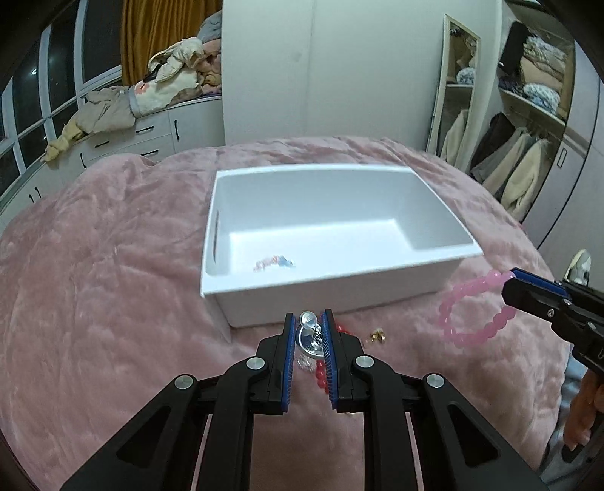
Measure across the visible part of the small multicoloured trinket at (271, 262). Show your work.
Real size ≈ 4.7 cm
Opposite edges: (255, 264), (290, 260)
Apparent size = √((290 - 255)² + (264 - 260)²) = 35 px
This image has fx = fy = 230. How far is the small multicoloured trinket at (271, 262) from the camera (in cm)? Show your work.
Depth = focal length · real size / apparent size = 230 · 4.7 / 35 = 30.9 cm
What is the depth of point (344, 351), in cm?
8.9
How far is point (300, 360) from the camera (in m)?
0.22
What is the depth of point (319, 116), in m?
1.01
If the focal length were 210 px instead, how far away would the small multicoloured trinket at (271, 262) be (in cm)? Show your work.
Depth = focal length · real size / apparent size = 210 · 4.7 / 35 = 28.2 cm
